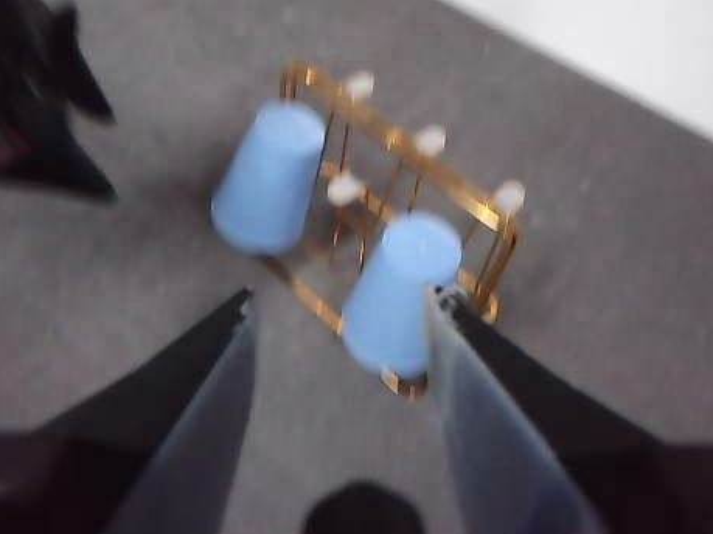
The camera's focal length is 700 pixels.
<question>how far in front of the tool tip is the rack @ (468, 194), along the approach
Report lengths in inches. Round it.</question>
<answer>The approach-axis offset between the TCP and the rack @ (468, 194) is 13 inches.</answer>
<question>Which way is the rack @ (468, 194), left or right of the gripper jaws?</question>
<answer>In this image, the rack @ (468, 194) sits on the gripper's right.</answer>
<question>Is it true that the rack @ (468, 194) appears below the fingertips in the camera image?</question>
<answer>No.</answer>
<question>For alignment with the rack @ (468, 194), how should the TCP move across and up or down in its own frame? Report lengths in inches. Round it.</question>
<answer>Aligning the claw with the rack @ (468, 194) in the tool frame takes 3 inches right and 5 inches down.</answer>
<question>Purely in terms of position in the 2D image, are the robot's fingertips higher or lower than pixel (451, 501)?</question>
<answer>In the 2D image, the robot's fingertips appear higher than pixel (451, 501).</answer>
